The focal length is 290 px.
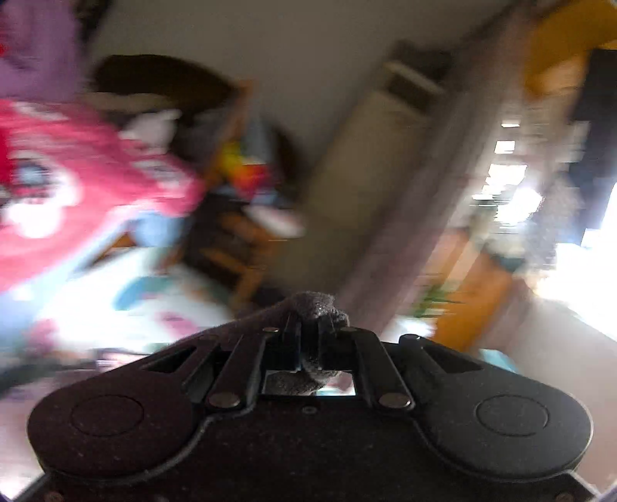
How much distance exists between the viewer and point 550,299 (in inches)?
61.44

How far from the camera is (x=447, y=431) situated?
0.149 ft

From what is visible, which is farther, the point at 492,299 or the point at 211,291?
the point at 492,299

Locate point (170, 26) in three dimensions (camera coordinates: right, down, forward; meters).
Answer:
(-1.113, -1.747, 1.528)

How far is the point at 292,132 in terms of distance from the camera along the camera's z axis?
167.2 cm

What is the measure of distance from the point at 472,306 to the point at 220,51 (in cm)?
262.2

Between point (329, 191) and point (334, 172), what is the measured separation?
0.358 ft

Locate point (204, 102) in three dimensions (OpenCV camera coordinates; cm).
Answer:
(-53.9, -73.2, 122.5)

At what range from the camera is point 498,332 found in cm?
180.5

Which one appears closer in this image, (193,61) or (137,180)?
(137,180)

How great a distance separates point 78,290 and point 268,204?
797 millimetres

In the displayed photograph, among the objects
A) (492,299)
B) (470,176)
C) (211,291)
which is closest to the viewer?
(470,176)

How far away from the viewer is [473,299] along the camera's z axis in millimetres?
1904

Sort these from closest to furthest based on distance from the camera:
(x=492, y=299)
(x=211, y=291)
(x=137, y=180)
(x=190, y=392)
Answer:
(x=190, y=392) → (x=137, y=180) → (x=211, y=291) → (x=492, y=299)

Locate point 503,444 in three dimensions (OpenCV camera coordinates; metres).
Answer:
(0.039, 0.039, 0.037)

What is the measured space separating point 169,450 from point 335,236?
4.957 feet

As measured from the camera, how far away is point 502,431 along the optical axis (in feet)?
0.135

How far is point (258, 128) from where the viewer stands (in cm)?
122.9

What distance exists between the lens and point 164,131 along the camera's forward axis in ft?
3.474

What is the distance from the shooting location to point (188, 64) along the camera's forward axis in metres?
1.569

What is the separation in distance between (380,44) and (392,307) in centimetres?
170.1

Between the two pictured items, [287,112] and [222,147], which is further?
[287,112]

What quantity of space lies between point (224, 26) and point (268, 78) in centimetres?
61.5
